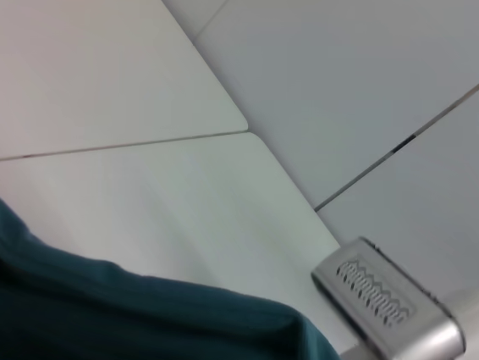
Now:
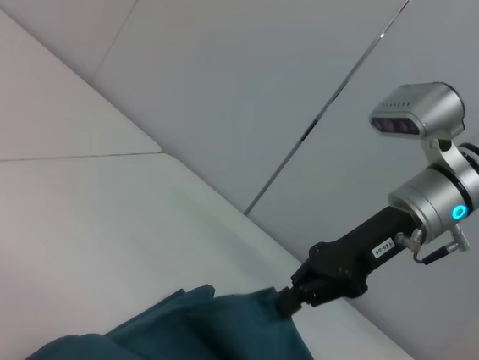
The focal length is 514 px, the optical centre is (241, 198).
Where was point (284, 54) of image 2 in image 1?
[397, 58]
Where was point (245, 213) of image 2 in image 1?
[316, 208]
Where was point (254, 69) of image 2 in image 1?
[360, 67]
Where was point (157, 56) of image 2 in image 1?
[264, 28]
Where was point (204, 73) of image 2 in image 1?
[308, 57]
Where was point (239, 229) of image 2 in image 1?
[305, 228]
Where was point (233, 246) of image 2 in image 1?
[295, 251]
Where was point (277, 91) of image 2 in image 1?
[379, 96]
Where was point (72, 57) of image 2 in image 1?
[181, 9]
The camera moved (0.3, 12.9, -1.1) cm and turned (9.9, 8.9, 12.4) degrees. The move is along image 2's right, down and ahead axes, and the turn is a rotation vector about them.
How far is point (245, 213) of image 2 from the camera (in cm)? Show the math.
Same point in image 1: (316, 208)
Lens distortion: small
With the camera's turn undone = (316, 208) rotated by (-9.9, -8.9, -12.4) degrees = (247, 289)
Disparity in y = 289 − 213 = 76 px
Pixels from centre = 289 − 198 = 91 px
Depth = (focal length × move down − pixels from centre × move ahead) / disparity = (514 × 12.9 − 91 × (-1.1)) / 76 = (6630.6 − (-100.1)) / 76 = 6730.7 / 76 = 88.6 cm
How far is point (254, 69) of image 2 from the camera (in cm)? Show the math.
Same point in image 1: (360, 67)
Lens distortion: small
With the camera's turn undone = (360, 67) rotated by (-9.9, -8.9, -12.4) degrees = (256, 147)
Disparity in y = 147 − 69 = 78 px
Pixels from centre = 147 − 198 = -51 px
Depth = (focal length × move down − pixels from centre × move ahead) / disparity = (514 × 12.9 − (-51) × (-1.1)) / 78 = (6630.6 − 56.1) / 78 = 6574.5 / 78 = 84.3 cm
